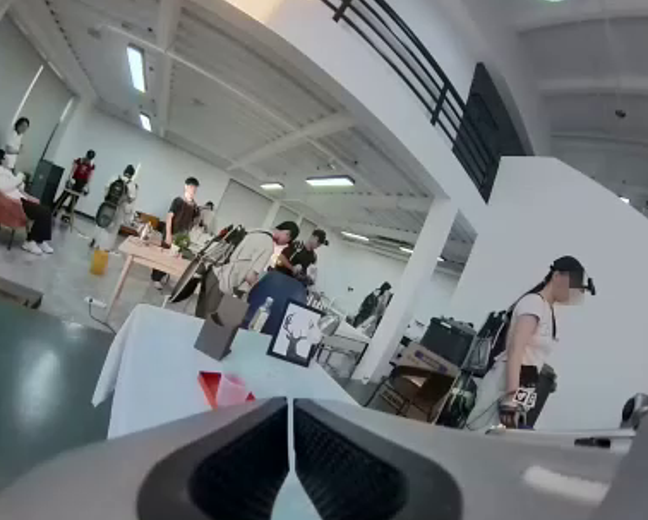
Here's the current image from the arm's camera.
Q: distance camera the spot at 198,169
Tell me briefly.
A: Maybe 4.61 meters.
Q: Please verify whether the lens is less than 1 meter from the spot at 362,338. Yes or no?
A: no
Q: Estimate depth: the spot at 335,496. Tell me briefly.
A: Close to 0.07 meters.
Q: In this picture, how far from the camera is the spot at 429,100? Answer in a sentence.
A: The depth is 2.60 meters.
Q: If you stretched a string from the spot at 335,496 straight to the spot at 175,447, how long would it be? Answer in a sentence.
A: I get 0.06 meters.
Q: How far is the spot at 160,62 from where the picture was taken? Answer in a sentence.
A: I'd estimate 2.41 meters.
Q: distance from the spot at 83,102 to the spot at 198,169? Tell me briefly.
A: About 2.73 meters, straight-line.
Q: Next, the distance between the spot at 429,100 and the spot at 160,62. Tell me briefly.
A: roughly 3.26 meters
